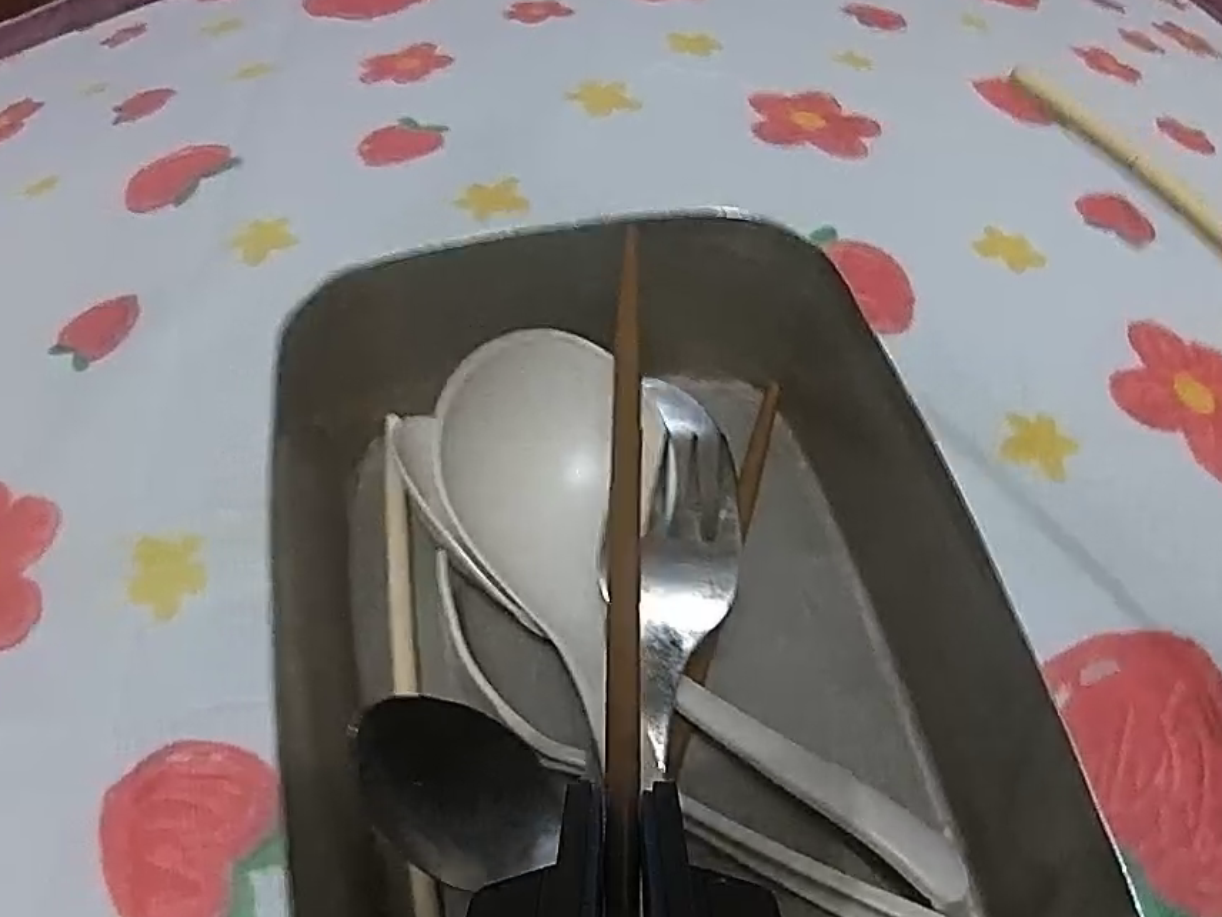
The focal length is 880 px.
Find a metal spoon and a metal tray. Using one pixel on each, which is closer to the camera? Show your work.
Metal spoon: pixel (461, 802), depth ≈ 13.7 cm
Metal tray: pixel (874, 633), depth ≈ 19.5 cm
Comparison: 13.7 < 19.5
Closer to the camera: metal spoon
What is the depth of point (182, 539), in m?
0.21
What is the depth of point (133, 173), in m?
0.31
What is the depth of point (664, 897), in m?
0.10
